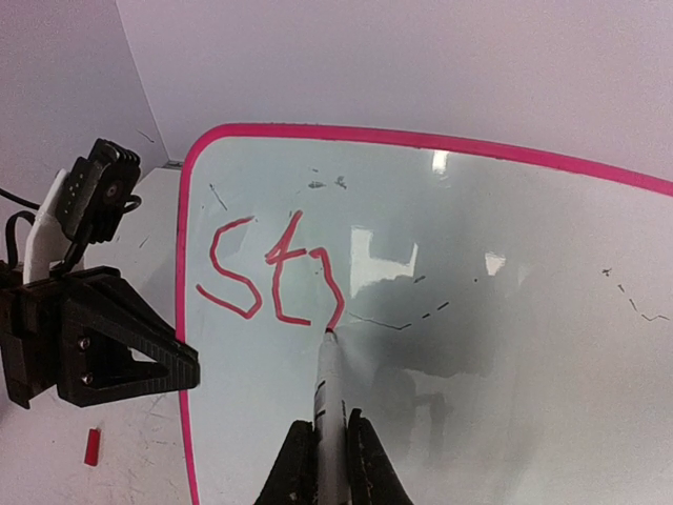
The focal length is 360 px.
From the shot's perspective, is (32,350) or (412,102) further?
(412,102)

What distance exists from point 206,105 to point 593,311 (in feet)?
2.182

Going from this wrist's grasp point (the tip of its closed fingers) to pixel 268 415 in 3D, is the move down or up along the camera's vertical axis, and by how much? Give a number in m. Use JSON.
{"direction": "down", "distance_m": 0.020}

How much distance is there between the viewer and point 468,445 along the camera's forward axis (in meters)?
0.123

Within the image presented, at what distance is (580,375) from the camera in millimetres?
111

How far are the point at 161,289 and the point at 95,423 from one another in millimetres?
195

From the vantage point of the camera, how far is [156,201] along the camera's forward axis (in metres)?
0.599

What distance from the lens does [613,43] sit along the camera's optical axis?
0.910ft

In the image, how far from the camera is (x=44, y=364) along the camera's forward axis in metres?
0.142

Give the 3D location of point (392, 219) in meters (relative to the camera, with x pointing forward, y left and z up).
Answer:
(0.126, -0.023, 0.012)

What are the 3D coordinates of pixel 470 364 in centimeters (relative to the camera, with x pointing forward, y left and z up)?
(12.5, -5.3, -4.2)

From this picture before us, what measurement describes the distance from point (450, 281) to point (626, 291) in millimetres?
72

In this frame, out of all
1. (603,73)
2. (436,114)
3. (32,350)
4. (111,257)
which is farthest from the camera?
(111,257)

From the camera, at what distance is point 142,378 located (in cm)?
16.3

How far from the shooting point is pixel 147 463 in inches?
11.24

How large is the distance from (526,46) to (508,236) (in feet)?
1.209

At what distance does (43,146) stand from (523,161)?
0.668m

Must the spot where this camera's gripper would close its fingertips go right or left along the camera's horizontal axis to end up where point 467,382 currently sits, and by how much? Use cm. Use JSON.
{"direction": "right", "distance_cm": 5.1}

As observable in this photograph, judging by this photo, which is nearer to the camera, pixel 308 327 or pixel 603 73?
pixel 308 327

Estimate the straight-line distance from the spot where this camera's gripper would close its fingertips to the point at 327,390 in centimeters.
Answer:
1.5

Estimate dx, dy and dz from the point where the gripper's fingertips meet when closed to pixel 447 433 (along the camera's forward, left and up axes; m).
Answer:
(0.032, -0.044, -0.020)

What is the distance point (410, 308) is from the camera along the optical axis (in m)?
0.131

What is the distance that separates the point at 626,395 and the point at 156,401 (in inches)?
15.54

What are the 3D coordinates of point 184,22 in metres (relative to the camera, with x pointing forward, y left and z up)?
(0.489, 0.241, 0.386)

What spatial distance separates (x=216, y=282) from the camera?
0.520ft

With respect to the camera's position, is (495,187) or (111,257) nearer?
(495,187)

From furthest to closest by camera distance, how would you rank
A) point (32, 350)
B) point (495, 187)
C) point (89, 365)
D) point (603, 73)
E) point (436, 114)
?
point (436, 114) → point (603, 73) → point (89, 365) → point (32, 350) → point (495, 187)
